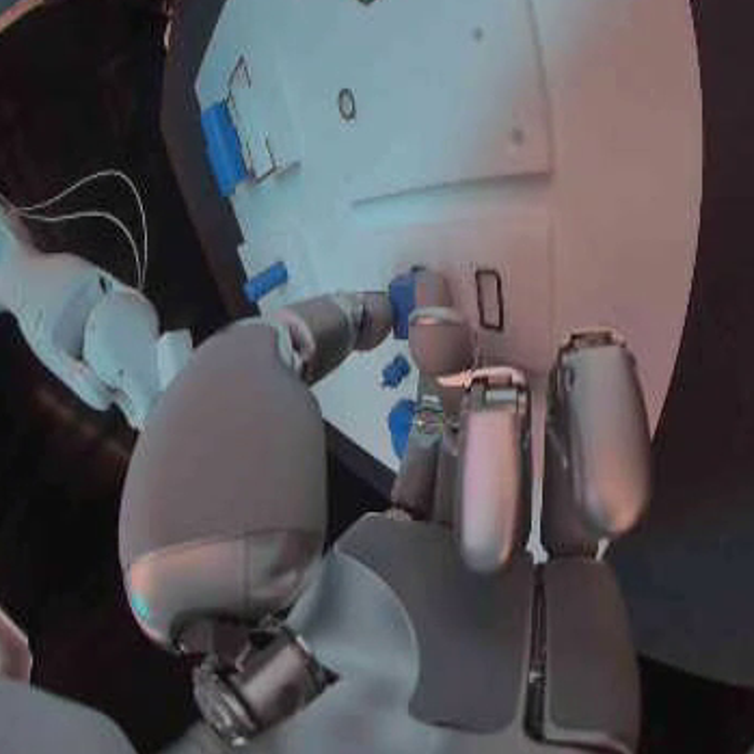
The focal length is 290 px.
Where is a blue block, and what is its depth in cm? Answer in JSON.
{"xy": [221, 137], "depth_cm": 19.8}
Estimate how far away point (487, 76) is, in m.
0.078
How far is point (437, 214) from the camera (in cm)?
12.4
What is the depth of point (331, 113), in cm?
13.4
